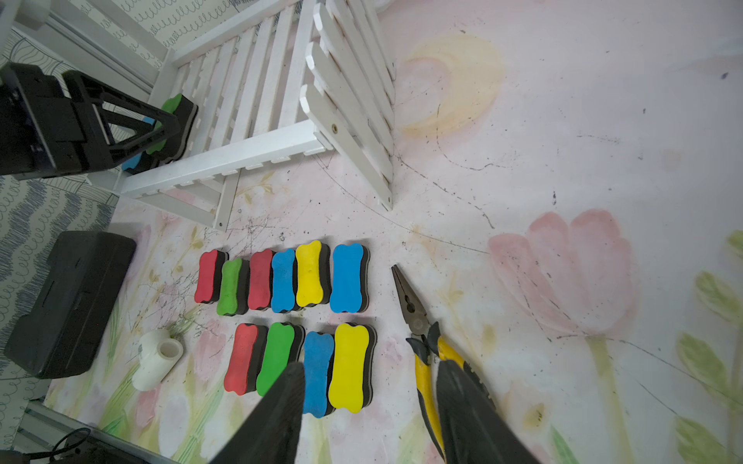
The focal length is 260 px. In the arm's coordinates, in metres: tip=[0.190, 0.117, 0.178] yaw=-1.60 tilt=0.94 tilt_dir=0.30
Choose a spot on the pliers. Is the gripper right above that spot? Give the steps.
Pliers: at (427, 340)
Going straight down, the gripper lands at: (443, 358)
Gap right in the picture ≈ -0.011 m
Gap up in the picture ≈ 0.014 m
Picture right, in the arm's axes = (cos(yaw), sin(yaw)) = (cos(-1.60), sin(-1.60)) = (-0.029, -1.000)
Picture up, in the arm's axes = (-sin(yaw), cos(yaw)) = (1.000, -0.029)
Move = gap right × picture right + gap up × picture up = -0.011 × (-0.029, -1.000) + 0.014 × (1.000, -0.029) = (0.014, 0.011) m
Goal = tip + move = (0.190, 0.117) + (0.014, 0.011) = (0.204, 0.128) m
Length of the move = √(0.014² + 0.011²) = 0.018 m
Lined up (within 0.02 m)? 0.018 < 0.02, so yes
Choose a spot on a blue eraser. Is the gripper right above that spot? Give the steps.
Blue eraser: at (318, 342)
Going straight down, the gripper lands at: (443, 358)
Gap right in the picture ≈ -0.124 m
Gap up in the picture ≈ 0.011 m
Picture right, in the arm's axes = (cos(yaw), sin(yaw)) = (cos(-1.60), sin(-1.60)) = (-0.029, -1.000)
Picture up, in the arm's axes = (-sin(yaw), cos(yaw)) = (1.000, -0.029)
Move = gap right × picture right + gap up × picture up = -0.124 × (-0.029, -1.000) + 0.011 × (1.000, -0.029) = (0.015, 0.124) m
Goal = tip + move = (0.190, 0.117) + (0.015, 0.124) = (0.205, 0.241) m
Length of the move = √(0.015² + 0.124²) = 0.125 m
Lined up (within 0.02 m)? 0.125 ≥ 0.02, so no
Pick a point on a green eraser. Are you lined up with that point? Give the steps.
Green eraser: at (236, 269)
Going straight down, the gripper lands at: (443, 358)
Gap right in the picture ≈ -0.265 m
Gap up in the picture ≈ 0.097 m
Picture right, in the arm's axes = (cos(yaw), sin(yaw)) = (cos(-1.60), sin(-1.60)) = (-0.029, -1.000)
Picture up, in the arm's axes = (-sin(yaw), cos(yaw)) = (1.000, -0.029)
Move = gap right × picture right + gap up × picture up = -0.265 × (-0.029, -1.000) + 0.097 × (1.000, -0.029) = (0.105, 0.262) m
Goal = tip + move = (0.190, 0.117) + (0.105, 0.262) = (0.295, 0.379) m
Length of the move = √(0.105² + 0.262²) = 0.282 m
Lined up (within 0.02 m)? 0.282 ≥ 0.02, so no
